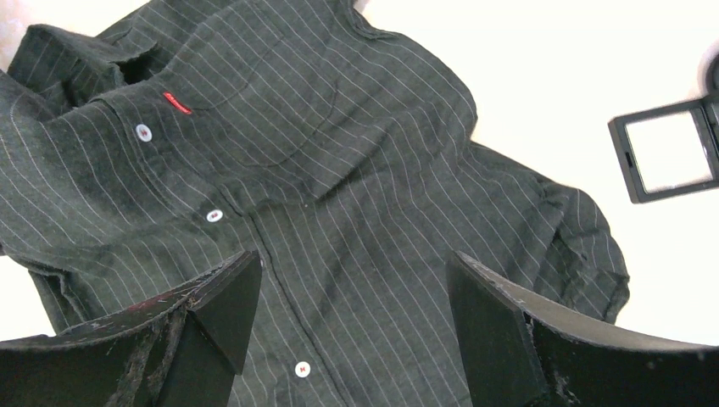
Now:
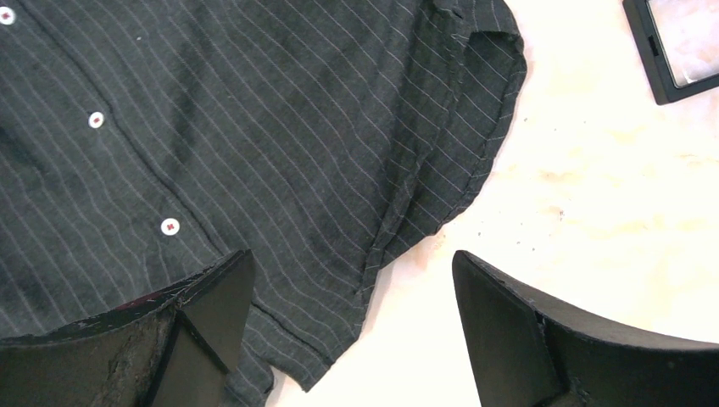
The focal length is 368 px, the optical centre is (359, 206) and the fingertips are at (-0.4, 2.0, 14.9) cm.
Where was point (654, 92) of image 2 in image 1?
[630, 195]
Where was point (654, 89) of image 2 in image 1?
[630, 193]
